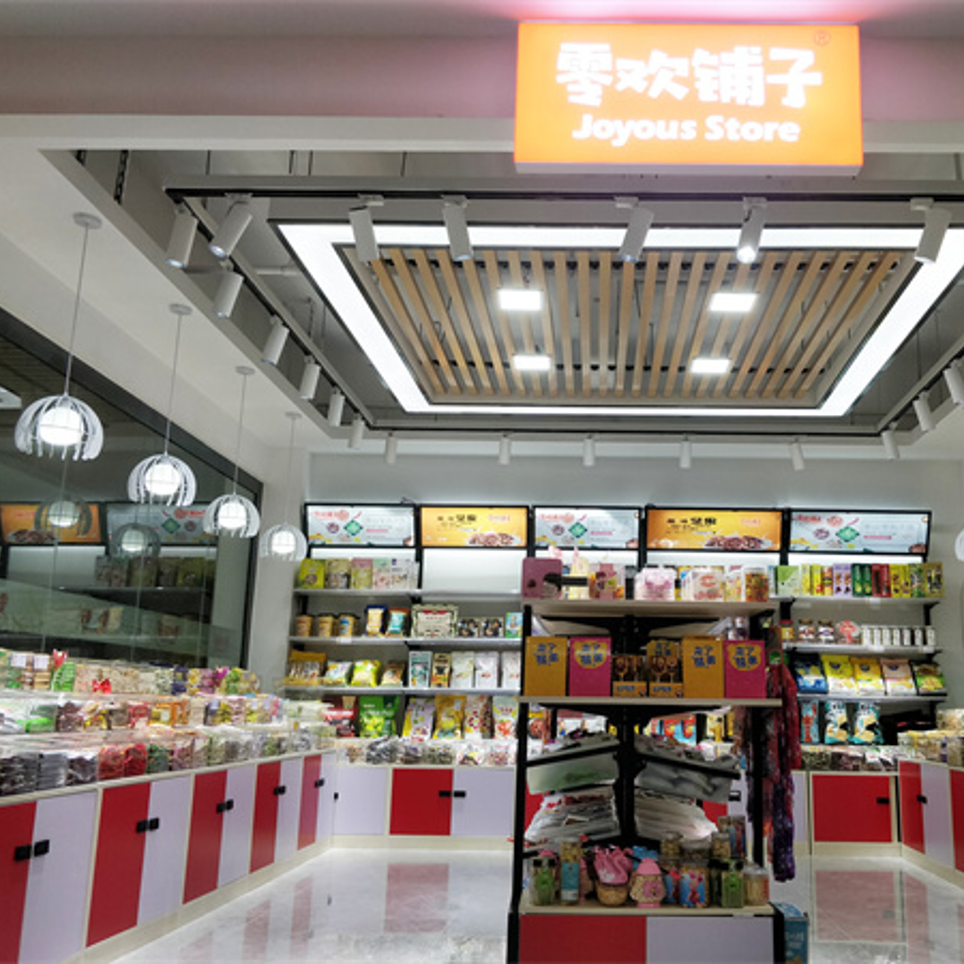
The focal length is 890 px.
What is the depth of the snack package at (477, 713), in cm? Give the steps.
Opposite edges: (477, 694), (477, 737)
Real size ≈ 33.9 cm
Size in the image = 737 - 694 = 43 px
Distance = focal length × real size / size in the image = 890 × 33.9 / 43 = 701.7 cm
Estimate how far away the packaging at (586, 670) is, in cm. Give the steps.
Opposite edges: (589, 636), (589, 696)
Real size ≈ 20.0 cm
Size in the image = 696 - 636 = 60 px
Distance = focal length × real size / size in the image = 890 × 20.0 / 60 = 296.7 cm
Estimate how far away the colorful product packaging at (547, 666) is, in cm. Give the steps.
Opposite edges: (545, 635), (545, 696)
Real size ≈ 23.7 cm
Size in the image = 696 - 635 = 61 px
Distance = focal length × real size / size in the image = 890 × 23.7 / 61 = 345.8 cm
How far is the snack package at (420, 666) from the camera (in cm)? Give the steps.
Opposite edges: (420, 650), (418, 688)
Real size ≈ 29.9 cm
Size in the image = √((420 - 418)² + (688 - 650)²) = 38 px
Distance = focal length × real size / size in the image = 890 × 29.9 / 38 = 700.3 cm
